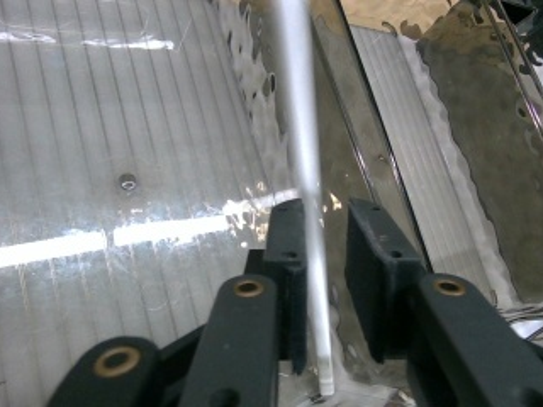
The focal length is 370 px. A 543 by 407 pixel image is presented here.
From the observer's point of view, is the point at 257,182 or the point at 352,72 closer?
the point at 352,72

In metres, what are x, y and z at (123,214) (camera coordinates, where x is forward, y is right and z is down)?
(0.173, -0.068, 0.005)

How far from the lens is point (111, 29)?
19.9cm

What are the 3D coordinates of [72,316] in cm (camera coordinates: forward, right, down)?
(15.3, -8.0, 4.6)

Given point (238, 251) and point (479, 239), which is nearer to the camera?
point (238, 251)

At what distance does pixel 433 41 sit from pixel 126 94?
0.867 feet

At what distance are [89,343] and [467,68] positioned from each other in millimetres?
319

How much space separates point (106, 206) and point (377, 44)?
250mm

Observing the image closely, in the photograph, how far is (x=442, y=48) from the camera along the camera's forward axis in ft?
1.014

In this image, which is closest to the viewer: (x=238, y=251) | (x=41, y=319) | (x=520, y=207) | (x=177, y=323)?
(x=41, y=319)

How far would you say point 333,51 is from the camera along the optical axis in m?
0.161

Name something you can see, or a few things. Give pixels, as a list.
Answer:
- white stick [306, 170]

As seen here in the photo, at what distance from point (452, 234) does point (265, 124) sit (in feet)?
0.561

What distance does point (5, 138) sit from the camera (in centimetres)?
16.2

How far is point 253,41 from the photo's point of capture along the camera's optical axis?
0.676 feet

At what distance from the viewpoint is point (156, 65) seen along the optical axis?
8.07 inches

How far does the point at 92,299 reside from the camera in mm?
158

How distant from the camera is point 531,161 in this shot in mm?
255
